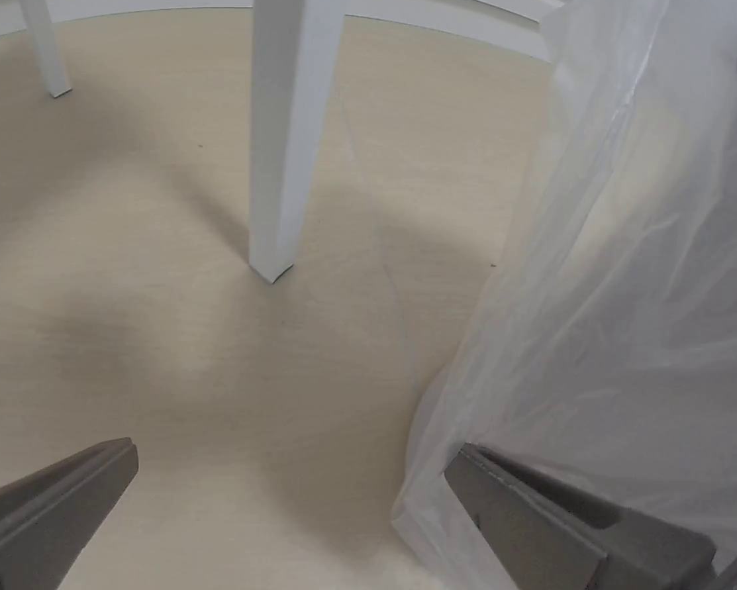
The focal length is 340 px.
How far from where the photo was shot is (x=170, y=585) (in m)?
0.14

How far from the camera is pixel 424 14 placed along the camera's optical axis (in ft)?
1.77

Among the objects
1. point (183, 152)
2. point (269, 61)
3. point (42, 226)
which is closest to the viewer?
point (269, 61)

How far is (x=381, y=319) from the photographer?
257 millimetres

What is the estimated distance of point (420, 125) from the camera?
1.285 feet

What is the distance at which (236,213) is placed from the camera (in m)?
0.26

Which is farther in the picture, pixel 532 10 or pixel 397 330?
pixel 532 10

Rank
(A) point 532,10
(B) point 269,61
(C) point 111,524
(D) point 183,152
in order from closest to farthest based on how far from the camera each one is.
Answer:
(B) point 269,61 < (C) point 111,524 < (D) point 183,152 < (A) point 532,10

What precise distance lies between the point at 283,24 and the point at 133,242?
0.682 ft

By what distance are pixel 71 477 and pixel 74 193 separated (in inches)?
11.27

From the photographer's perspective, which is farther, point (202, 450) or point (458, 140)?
point (458, 140)

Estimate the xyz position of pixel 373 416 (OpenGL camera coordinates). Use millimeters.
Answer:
(5, -80, -225)

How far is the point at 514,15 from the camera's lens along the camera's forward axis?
560mm

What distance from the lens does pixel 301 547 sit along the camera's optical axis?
0.18 m

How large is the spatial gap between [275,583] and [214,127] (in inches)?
15.12

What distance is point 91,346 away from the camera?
181 mm

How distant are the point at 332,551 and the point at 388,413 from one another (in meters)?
0.10

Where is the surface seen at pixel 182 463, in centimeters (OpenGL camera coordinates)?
(-10.6, -10.4, -17.4)

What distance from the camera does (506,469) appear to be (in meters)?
0.08

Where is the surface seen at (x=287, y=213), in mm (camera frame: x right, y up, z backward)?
(-44, 45, -182)

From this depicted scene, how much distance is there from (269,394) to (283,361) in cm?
2.4

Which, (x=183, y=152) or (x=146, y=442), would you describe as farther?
(x=183, y=152)

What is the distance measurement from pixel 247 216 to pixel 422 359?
6.97 inches
